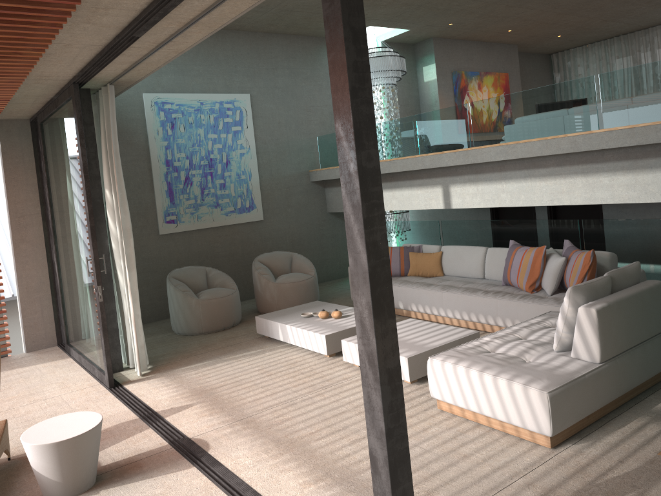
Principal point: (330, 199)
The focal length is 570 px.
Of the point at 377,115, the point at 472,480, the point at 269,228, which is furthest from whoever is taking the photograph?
the point at 377,115

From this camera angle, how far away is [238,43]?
9150 millimetres

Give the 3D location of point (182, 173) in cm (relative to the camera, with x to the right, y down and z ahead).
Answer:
(-221, -40, 850)

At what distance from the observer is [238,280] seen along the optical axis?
9007 mm

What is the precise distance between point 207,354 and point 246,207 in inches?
128

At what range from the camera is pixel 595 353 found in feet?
12.2

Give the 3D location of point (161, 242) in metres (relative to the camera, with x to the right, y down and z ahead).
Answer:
(-2.46, 0.62, 8.31)

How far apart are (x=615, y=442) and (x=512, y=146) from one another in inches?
146

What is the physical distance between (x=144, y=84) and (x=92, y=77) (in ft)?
10.3

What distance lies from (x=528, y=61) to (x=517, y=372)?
37.7 feet

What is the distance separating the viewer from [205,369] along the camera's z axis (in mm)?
5729

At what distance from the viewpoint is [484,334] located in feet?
19.3

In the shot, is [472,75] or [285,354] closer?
[285,354]

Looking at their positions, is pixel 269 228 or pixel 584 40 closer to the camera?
pixel 269 228

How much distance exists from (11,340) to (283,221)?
5.18 meters

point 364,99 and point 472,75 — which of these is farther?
point 472,75

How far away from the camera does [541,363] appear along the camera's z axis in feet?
12.4

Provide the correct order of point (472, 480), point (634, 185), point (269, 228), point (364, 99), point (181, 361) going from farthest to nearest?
point (269, 228) > point (181, 361) > point (634, 185) > point (472, 480) > point (364, 99)

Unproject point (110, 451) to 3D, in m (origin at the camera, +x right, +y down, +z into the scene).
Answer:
(-1.59, 1.80, 4.10)

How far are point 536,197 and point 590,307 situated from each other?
309 centimetres

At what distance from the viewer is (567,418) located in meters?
3.44

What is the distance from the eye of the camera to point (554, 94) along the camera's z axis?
20.4ft

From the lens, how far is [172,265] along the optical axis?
27.5 feet
